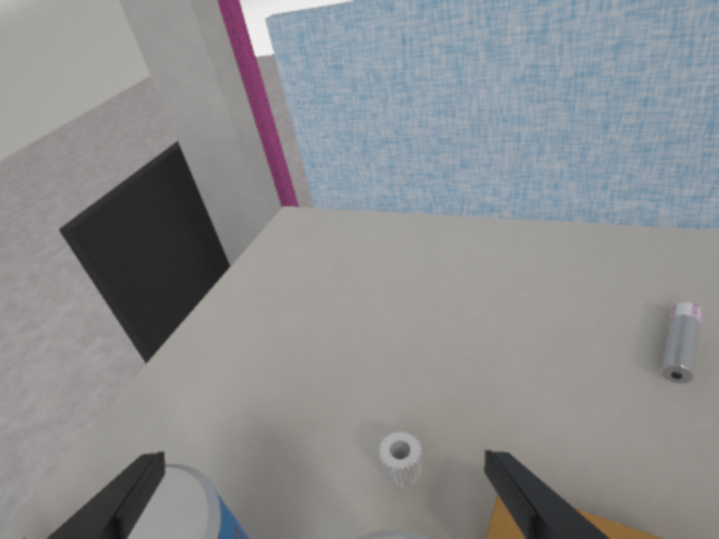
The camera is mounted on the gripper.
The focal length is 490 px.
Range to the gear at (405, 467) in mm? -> 312 mm
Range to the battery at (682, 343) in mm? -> 358 mm
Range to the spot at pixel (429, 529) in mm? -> 302 mm
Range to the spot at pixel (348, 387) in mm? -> 395 mm
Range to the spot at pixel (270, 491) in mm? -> 335 mm
